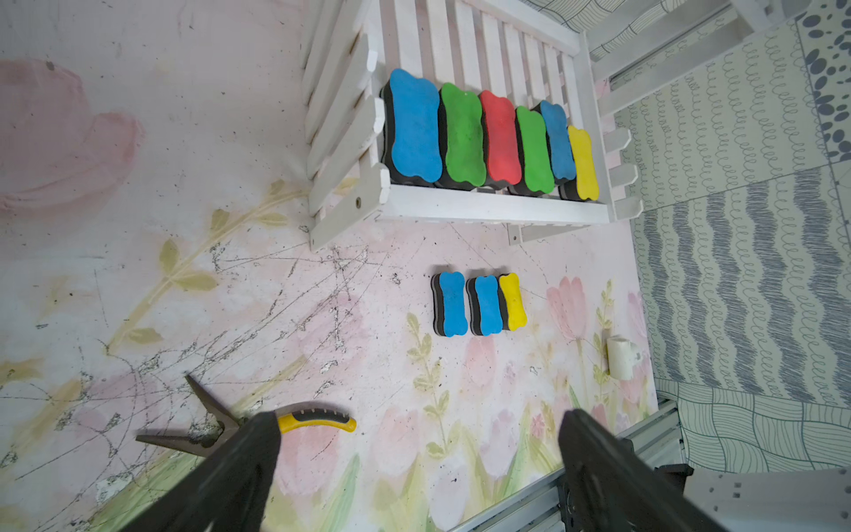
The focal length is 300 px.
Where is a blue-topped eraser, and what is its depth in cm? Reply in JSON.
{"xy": [563, 165], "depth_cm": 27.7}
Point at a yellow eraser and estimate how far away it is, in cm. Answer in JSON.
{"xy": [515, 318], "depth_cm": 40.5}
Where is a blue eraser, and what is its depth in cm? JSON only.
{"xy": [447, 283], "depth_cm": 35.8}
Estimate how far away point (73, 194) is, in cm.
21.9
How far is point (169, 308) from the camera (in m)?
0.238
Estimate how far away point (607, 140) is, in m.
0.330
